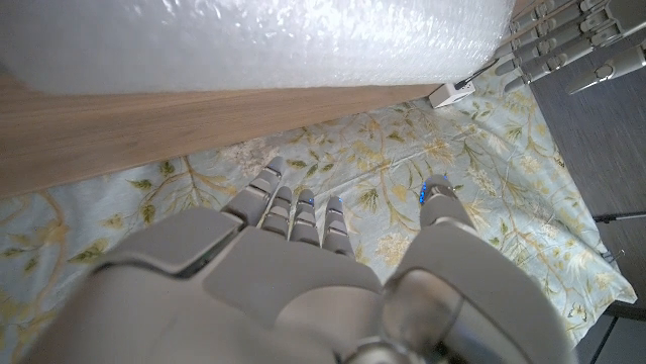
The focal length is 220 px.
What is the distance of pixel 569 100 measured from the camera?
1.390 metres

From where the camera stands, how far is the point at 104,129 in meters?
0.298

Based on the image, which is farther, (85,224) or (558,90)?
(558,90)

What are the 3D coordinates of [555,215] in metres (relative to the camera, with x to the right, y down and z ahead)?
(0.683, 0.071, 0.669)

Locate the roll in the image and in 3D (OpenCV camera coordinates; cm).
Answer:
(252,41), at (-3.8, -7.0, 11.5)

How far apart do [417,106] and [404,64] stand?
0.574 metres

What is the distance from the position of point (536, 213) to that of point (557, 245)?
0.295 feet

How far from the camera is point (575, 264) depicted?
2.034 feet

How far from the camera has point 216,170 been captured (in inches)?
18.17

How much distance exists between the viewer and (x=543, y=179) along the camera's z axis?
71.8cm

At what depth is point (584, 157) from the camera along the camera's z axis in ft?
4.491

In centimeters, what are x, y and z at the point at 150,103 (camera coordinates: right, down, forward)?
(-22.7, -10.3, 29.0)

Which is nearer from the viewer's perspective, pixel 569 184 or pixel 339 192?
pixel 339 192

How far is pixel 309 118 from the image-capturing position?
20.84 inches

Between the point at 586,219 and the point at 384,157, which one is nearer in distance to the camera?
the point at 384,157

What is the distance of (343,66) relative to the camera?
159 millimetres

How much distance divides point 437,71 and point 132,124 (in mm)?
397

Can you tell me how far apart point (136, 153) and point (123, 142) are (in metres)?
0.044
